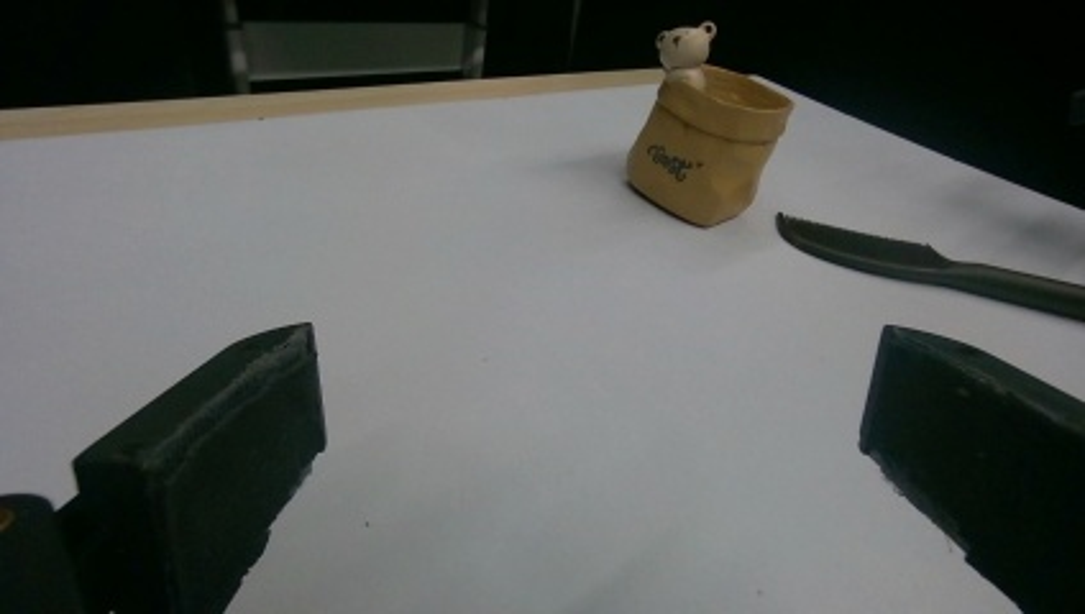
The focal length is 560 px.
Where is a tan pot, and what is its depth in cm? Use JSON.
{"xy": [707, 144], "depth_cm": 32.0}
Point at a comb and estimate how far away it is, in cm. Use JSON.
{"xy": [935, 264], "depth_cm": 35.3}
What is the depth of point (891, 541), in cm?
19.6
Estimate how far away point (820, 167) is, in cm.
48.4
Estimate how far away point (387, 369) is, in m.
0.217
